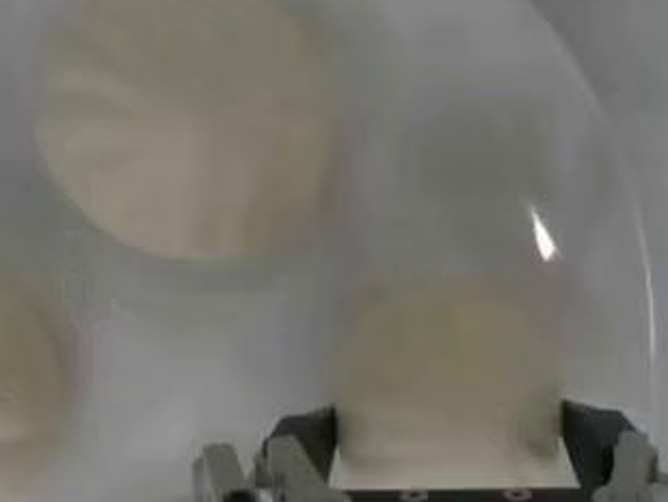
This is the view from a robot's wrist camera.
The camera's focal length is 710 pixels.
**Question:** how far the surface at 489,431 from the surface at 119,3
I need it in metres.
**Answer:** about 0.168 m

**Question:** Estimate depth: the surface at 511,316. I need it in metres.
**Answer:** about 0.234 m

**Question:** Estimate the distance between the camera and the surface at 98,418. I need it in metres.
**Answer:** about 0.246 m

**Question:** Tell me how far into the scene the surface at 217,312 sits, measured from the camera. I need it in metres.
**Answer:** about 0.245 m

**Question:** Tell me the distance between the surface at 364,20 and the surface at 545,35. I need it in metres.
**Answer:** about 0.061 m

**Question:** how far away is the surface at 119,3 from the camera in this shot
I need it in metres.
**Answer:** about 0.203 m

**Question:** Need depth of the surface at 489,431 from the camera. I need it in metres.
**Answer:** about 0.227 m

